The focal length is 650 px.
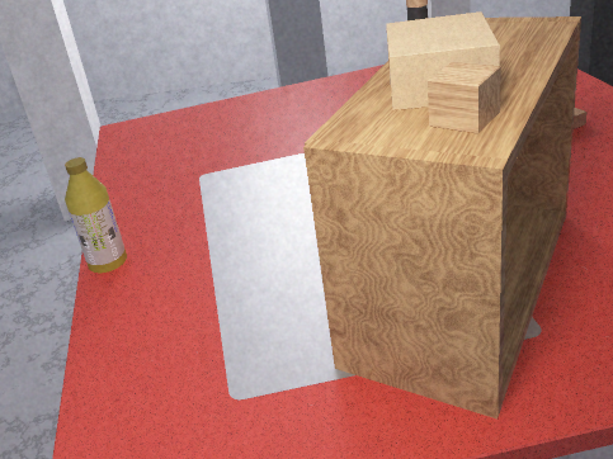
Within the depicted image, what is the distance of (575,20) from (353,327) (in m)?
0.452

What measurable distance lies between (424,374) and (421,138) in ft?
0.840

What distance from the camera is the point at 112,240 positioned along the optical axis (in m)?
0.965

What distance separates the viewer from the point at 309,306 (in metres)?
0.865

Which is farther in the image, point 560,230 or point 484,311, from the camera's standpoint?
point 560,230

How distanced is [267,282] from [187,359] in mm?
169

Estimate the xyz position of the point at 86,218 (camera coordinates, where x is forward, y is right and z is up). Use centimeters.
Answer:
(92.7, -32.1, 1.5)

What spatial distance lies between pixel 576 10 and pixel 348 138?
1.792 meters

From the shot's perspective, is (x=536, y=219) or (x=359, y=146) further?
(x=536, y=219)

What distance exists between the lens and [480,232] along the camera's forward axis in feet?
1.895

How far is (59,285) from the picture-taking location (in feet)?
7.214

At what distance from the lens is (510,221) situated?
3.093ft

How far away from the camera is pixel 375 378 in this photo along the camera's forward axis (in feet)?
2.448

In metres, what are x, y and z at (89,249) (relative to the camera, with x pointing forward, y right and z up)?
(0.958, -0.327, -0.031)

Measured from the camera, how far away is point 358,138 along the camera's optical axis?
0.614 metres

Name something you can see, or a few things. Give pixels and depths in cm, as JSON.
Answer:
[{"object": "bottle", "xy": [93, 218], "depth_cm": 93.0}, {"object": "block", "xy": [463, 96], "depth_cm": 57.9}, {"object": "box", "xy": [434, 52], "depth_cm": 62.0}]

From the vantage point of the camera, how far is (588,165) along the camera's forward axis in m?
1.075
